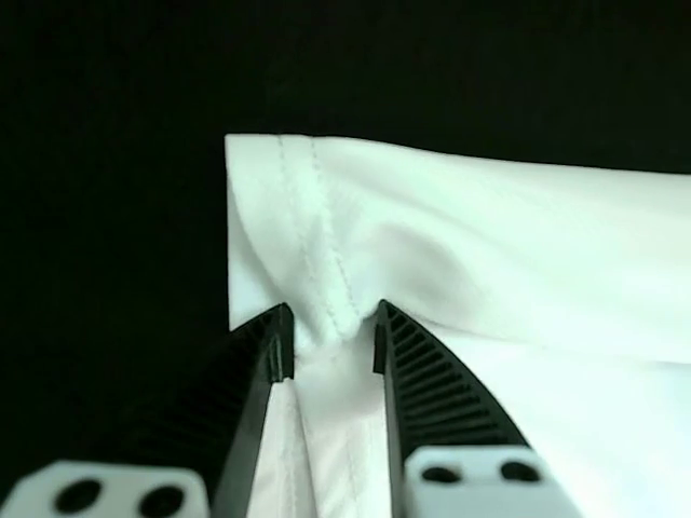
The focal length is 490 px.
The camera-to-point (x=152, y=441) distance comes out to 8.6 cm.
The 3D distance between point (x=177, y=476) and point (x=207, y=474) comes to 0.6 cm.
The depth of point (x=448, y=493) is 7.5 cm.
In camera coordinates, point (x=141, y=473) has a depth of 7.6 cm.
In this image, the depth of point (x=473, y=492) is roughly 7.5 cm.
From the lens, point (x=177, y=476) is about 7.6 cm away.
